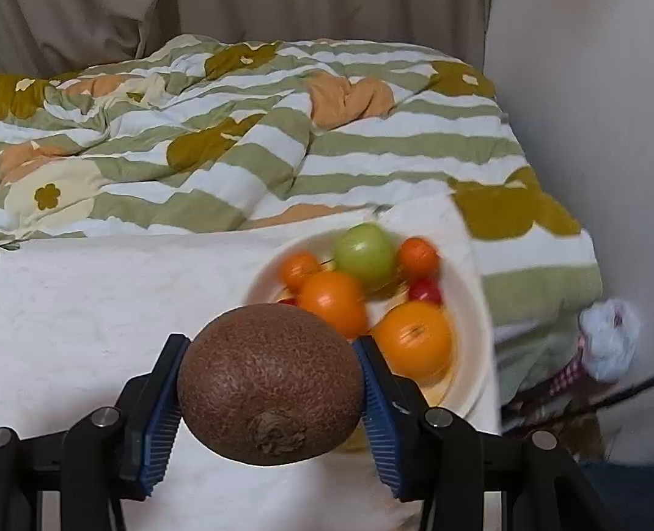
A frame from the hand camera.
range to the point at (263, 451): 8.7 cm
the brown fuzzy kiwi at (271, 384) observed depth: 8.8 cm
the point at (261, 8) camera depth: 110.1 cm
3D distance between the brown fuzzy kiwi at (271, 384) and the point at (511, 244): 48.8 cm
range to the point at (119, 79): 91.1 cm
